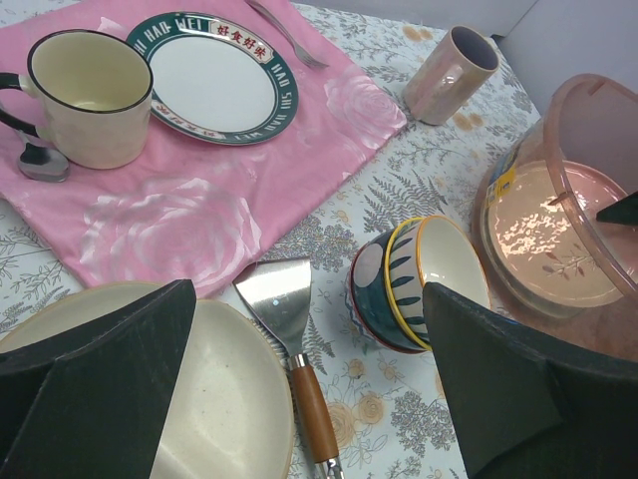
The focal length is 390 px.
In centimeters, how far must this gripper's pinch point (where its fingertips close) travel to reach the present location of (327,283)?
26.7

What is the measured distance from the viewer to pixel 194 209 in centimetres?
37.2

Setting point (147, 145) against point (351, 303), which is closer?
point (351, 303)

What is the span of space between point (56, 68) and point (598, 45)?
2.857 feet

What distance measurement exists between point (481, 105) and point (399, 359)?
0.52 m

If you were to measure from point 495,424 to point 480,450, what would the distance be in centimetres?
1.3

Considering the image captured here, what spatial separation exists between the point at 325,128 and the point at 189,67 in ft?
0.58

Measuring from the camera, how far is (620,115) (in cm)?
58.6

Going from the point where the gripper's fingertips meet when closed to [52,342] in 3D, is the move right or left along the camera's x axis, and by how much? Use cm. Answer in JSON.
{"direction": "left", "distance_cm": 5.5}

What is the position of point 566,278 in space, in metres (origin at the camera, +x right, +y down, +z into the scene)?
(0.285, 0.040, 0.431)

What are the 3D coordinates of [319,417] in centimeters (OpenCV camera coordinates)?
(0.7, 14.7, 32.8)

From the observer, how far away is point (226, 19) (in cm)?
49.3

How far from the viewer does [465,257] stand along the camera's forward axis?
0.37 metres

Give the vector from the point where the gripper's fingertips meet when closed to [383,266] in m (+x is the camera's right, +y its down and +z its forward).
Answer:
(0.061, 0.002, 0.173)

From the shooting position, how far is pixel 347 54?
1.987 feet

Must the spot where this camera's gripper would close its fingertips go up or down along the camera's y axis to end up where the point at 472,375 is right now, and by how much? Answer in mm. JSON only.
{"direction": "down", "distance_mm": 18}

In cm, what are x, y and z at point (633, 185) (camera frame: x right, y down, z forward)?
(52.5, -9.4, 62.9)

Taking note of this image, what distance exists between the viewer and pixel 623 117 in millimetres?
588

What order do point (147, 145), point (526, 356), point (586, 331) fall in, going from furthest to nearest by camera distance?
point (586, 331), point (147, 145), point (526, 356)

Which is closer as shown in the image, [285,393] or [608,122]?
[285,393]

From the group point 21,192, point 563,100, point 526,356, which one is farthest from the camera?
point 563,100

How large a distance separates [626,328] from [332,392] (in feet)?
1.30

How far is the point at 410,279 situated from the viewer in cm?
29.8

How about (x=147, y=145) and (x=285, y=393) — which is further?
(x=147, y=145)

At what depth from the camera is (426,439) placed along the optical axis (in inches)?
15.10

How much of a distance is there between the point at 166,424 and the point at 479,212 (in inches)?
17.64

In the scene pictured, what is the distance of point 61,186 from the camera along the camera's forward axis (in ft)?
1.08
